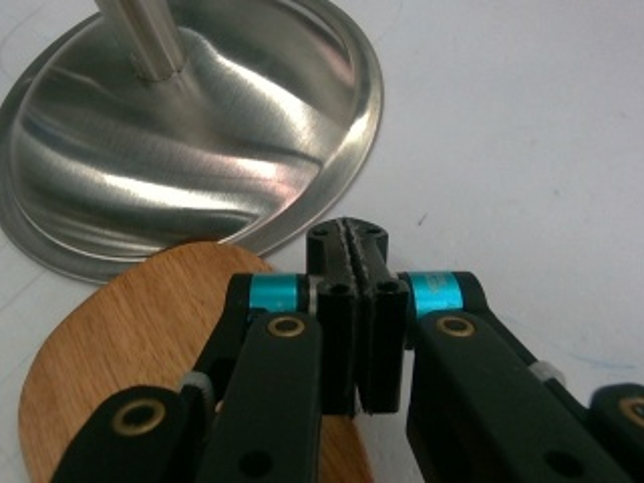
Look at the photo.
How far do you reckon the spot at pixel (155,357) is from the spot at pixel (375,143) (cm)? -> roughly 9.1cm
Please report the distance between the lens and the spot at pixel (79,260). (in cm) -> Roughly 12.7cm from the viewpoint.
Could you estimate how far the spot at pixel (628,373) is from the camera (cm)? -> The depth is 10.5cm.
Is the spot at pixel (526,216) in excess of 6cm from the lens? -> yep
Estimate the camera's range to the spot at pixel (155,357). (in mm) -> About 105mm.
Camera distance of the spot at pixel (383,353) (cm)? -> Somewhere near 7.4cm.
